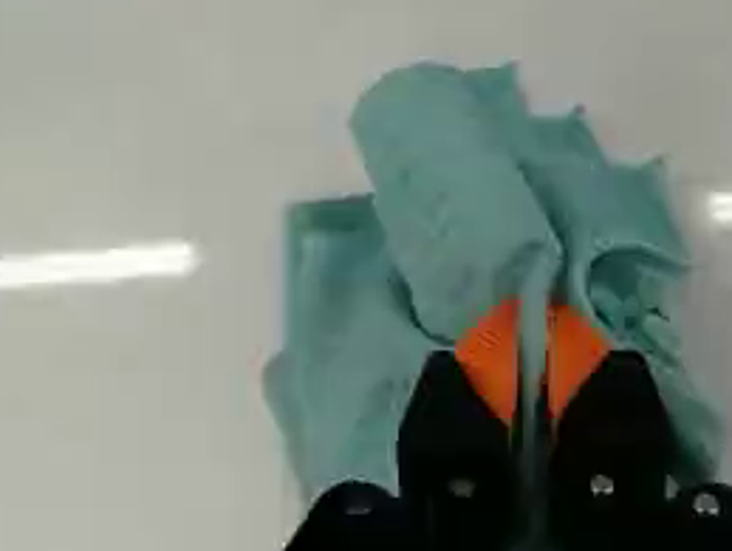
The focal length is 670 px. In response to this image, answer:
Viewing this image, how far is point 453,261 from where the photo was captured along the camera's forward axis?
192 millimetres

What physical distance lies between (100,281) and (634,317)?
0.217 meters

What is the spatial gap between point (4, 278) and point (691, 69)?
0.992 feet

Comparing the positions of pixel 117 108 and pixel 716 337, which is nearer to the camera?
pixel 716 337

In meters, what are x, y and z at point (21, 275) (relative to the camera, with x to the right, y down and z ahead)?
(-0.136, -0.002, 0.314)

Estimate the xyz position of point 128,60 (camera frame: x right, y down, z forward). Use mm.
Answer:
(-108, -102, 341)

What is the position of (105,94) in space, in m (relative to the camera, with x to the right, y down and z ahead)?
(-0.115, -0.084, 0.337)

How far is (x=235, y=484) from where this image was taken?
0.262 meters

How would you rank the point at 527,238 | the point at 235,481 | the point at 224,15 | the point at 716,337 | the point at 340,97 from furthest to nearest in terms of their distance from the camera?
the point at 224,15, the point at 340,97, the point at 235,481, the point at 716,337, the point at 527,238

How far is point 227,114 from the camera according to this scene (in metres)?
0.318

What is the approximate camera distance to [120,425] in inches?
11.08

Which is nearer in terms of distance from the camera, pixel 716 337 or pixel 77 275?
pixel 716 337

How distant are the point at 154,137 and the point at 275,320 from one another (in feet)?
0.352

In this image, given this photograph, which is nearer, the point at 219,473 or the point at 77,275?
the point at 219,473

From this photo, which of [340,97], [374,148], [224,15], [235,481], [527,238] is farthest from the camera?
[224,15]

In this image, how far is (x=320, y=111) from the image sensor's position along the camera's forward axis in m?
0.308

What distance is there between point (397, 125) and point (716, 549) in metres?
0.148

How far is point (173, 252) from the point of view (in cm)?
30.1

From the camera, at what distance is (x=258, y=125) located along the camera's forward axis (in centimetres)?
31.3

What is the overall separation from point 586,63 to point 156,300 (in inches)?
8.10

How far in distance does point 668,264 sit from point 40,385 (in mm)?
238

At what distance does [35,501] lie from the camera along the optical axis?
0.279 m

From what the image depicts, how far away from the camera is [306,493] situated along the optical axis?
0.251 metres
